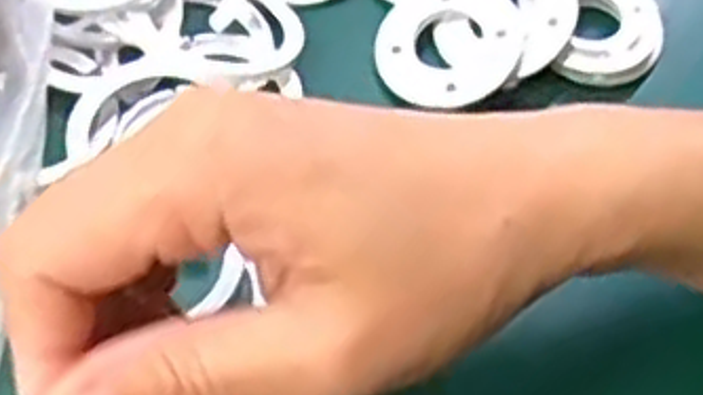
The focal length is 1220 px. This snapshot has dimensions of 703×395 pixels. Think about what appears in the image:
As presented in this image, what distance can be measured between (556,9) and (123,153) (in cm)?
17.6

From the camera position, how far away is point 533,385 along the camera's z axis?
0.320 metres

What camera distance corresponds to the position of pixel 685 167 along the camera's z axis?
0.267 m

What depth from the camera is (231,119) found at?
0.789 ft

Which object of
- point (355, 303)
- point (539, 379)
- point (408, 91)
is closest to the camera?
point (355, 303)

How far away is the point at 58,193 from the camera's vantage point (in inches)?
9.48

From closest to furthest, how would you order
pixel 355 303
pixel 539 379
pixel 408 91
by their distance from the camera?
pixel 355 303 → pixel 539 379 → pixel 408 91

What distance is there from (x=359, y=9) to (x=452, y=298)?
0.170 meters

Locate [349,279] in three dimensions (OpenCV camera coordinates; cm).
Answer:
(0.0, 1.6, 23.6)

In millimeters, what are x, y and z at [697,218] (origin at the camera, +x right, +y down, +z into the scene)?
(76, 5, 265)

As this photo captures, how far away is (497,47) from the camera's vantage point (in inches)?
14.48

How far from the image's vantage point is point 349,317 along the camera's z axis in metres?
0.235

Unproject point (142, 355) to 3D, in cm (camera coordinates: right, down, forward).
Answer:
(-4.0, 3.1, 24.0)

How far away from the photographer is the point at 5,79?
1.110 ft

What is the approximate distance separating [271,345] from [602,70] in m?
0.179

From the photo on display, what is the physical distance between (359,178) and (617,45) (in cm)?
16.2

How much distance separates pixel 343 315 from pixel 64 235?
0.179 feet

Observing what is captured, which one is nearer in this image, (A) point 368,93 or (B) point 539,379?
(B) point 539,379

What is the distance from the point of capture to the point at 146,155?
0.777 ft

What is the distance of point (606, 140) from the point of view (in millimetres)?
272

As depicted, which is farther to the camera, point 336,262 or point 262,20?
point 262,20

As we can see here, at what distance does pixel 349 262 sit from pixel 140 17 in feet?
0.502

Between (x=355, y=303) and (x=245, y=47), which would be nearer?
(x=355, y=303)
